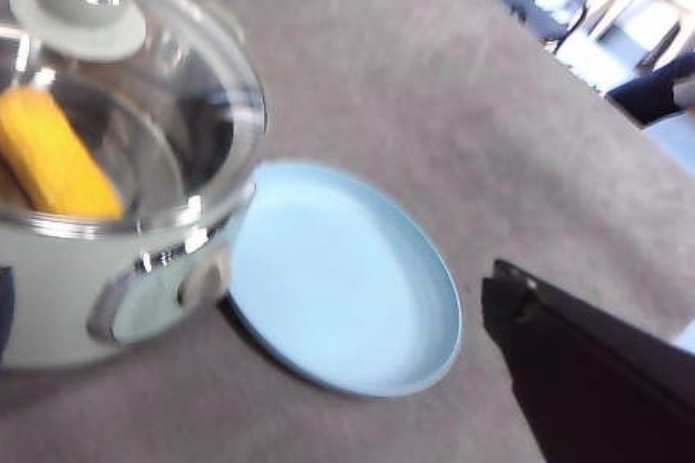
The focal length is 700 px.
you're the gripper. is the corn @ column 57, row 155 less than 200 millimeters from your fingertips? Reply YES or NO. NO
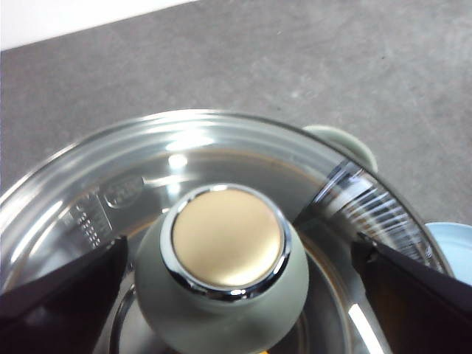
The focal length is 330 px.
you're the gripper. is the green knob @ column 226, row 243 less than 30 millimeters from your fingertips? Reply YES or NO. YES
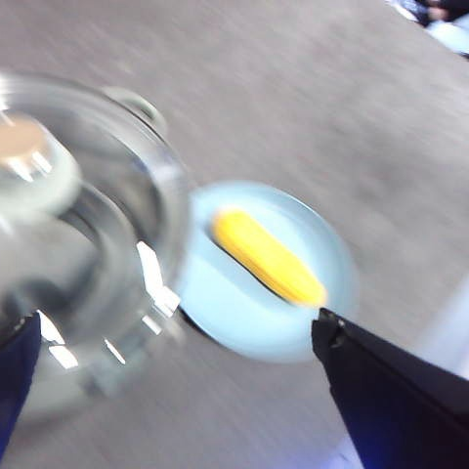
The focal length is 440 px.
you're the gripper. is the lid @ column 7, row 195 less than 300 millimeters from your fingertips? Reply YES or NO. YES
